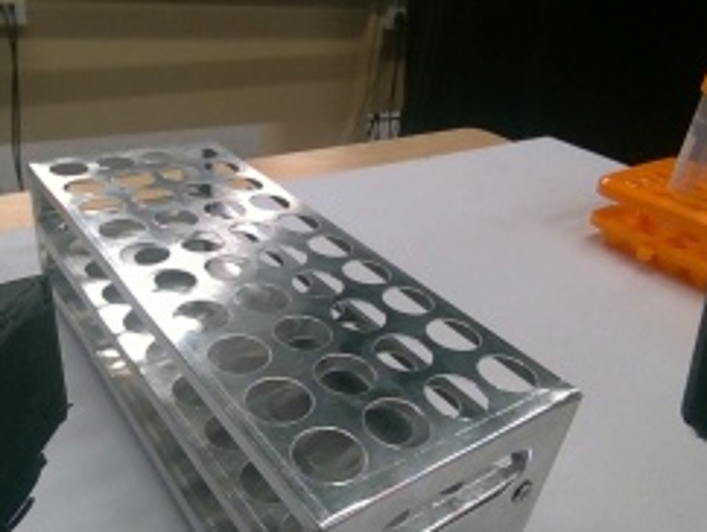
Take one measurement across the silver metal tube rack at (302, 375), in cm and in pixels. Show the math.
Real size ≈ 12.5 cm
Edge pixels: (172, 502), (355, 237)
Size in the image = sqrt((355 - 172)^2 + (502 - 237)^2) = 322 px
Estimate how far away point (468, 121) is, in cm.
157.5
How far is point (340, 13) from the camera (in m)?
1.80
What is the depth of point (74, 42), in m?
1.47
